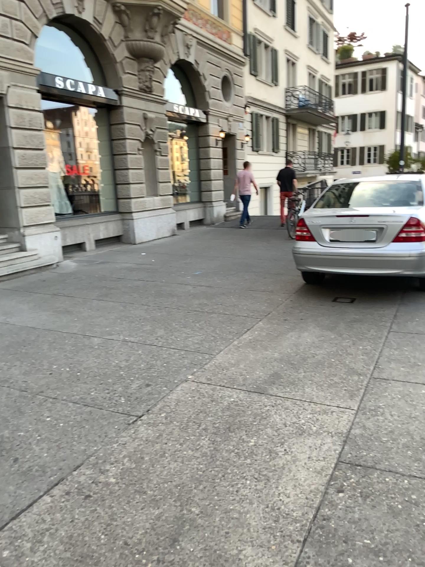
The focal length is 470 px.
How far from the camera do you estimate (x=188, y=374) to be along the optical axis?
11.8 ft

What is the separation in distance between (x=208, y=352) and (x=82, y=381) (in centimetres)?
108

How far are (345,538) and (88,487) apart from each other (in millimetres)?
1224

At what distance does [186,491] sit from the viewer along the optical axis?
2260 millimetres

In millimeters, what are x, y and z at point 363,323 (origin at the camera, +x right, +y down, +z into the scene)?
(1459, 405, 4586)

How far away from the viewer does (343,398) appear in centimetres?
309

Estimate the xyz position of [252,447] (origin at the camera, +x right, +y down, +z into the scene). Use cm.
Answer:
(21, 91, 259)

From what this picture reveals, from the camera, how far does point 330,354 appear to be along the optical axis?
152 inches

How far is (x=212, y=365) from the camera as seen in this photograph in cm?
375

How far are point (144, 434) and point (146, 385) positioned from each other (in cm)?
68

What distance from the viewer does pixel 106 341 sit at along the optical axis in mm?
4355

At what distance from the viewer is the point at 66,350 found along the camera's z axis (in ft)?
13.7

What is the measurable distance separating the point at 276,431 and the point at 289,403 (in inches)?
14.7

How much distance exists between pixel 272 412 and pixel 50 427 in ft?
4.50

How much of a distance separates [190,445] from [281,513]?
72 cm

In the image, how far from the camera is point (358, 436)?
263 centimetres

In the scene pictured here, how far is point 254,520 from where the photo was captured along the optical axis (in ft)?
6.74

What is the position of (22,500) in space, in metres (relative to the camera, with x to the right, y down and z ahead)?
(-0.91, 1.04, 2.24)
